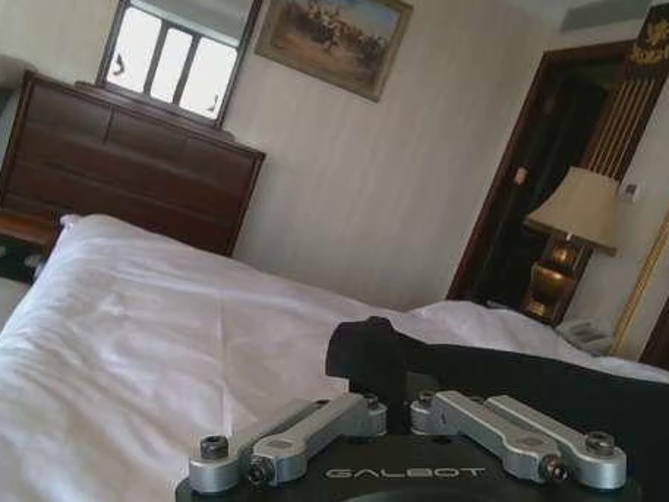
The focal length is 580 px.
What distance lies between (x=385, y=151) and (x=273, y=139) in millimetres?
712

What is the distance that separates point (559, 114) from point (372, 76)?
124.8cm

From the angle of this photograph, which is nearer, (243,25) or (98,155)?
(98,155)

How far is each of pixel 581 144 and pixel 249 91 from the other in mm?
2110

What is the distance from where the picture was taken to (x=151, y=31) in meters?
3.140

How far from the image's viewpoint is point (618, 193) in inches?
107.37

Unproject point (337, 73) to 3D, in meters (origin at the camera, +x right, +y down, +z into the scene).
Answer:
(0.020, -1.056, 3.449)

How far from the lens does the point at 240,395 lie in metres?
0.826

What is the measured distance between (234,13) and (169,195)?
1.106 m

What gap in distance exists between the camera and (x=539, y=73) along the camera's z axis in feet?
11.994

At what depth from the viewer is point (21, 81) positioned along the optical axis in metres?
2.674

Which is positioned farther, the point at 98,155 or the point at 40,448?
the point at 98,155

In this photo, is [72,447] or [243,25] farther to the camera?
[243,25]

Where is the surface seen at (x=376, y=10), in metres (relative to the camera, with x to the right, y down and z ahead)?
(0.253, -1.420, 3.409)

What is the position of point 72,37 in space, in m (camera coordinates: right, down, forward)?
(-1.378, -1.127, 3.087)

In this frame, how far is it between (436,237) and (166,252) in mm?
2695

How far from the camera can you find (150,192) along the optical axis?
9.521ft

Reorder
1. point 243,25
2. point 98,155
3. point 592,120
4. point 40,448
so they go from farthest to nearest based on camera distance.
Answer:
point 592,120 > point 243,25 > point 98,155 > point 40,448

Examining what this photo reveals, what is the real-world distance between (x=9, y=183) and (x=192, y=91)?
1064 millimetres

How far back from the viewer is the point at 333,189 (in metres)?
3.618

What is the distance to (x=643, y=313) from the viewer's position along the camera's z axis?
2399 millimetres

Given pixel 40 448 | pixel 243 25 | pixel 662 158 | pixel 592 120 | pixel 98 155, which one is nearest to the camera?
pixel 40 448

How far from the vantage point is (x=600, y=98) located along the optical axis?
360.9cm
